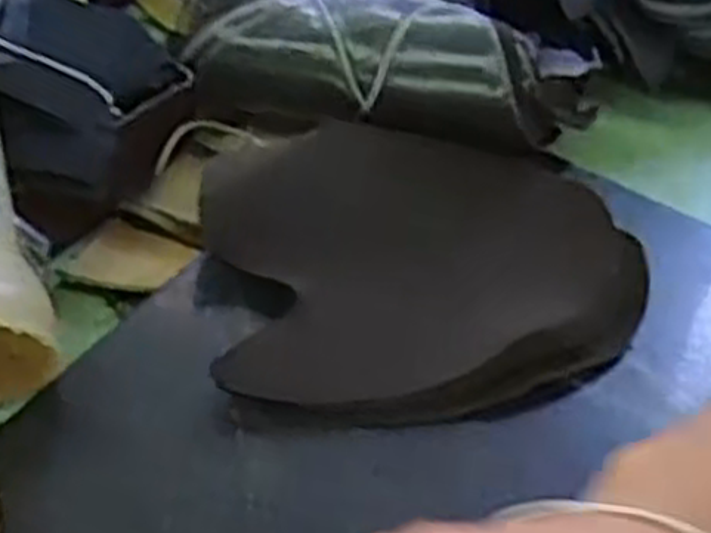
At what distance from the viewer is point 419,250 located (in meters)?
0.46

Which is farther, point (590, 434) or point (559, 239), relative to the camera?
point (559, 239)

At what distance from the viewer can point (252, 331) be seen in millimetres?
436

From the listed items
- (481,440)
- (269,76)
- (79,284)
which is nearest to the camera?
(481,440)

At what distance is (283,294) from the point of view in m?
0.44

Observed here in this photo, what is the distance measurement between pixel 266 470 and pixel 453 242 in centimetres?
13.1

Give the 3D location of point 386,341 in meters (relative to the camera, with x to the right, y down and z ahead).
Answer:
(0.011, 0.028, 0.427)

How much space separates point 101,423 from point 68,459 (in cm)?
2.0

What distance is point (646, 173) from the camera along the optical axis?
0.58 m

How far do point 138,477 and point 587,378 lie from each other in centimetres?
17.5

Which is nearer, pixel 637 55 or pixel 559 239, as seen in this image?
pixel 559 239

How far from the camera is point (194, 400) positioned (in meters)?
0.41

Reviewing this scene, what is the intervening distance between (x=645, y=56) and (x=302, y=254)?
22.8cm

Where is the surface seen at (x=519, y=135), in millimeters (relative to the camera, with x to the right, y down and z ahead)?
(70, -56, 498)

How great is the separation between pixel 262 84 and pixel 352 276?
0.428 ft

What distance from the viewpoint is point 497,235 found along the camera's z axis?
46.8cm

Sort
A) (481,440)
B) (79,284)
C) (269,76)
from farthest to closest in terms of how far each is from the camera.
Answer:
(269,76) → (79,284) → (481,440)

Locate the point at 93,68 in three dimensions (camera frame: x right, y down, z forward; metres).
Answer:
(-0.117, -0.088, 0.502)

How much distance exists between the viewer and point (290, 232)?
1.485 ft

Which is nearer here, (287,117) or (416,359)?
(416,359)

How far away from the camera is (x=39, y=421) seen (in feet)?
1.28

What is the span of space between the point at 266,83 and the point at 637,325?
20.1cm

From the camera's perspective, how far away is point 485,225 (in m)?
0.47
